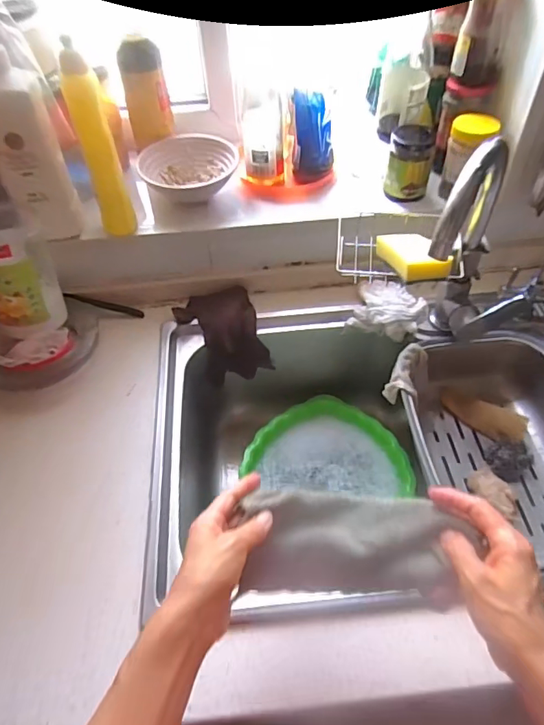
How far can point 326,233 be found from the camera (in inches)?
31.48

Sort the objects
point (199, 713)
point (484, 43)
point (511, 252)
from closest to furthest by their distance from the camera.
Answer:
point (199, 713)
point (484, 43)
point (511, 252)

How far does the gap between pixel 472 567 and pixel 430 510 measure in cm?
6.7

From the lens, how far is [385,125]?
2.618 ft

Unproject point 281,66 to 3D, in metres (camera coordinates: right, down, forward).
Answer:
(0.016, -0.501, 0.846)

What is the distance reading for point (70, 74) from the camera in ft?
2.012

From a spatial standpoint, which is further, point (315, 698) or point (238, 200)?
point (238, 200)

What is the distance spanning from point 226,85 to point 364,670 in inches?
34.62

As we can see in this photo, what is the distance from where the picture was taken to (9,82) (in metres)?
0.603

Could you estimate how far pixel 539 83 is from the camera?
2.100ft

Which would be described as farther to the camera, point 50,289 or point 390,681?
point 50,289

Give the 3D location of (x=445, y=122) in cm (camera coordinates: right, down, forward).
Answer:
(26.6, -37.0, 77.0)

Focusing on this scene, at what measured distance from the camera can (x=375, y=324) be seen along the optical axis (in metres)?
0.782

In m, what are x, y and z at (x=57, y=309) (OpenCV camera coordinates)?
(-0.322, -0.080, 0.754)

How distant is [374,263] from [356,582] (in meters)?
0.465

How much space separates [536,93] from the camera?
0.651 meters

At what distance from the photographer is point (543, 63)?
629mm

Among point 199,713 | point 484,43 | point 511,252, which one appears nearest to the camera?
point 199,713

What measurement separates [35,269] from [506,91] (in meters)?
0.726

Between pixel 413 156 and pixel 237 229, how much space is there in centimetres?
28.9

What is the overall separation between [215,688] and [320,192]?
0.692 m

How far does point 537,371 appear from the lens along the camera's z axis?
753 mm

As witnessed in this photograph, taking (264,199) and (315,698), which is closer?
(315,698)
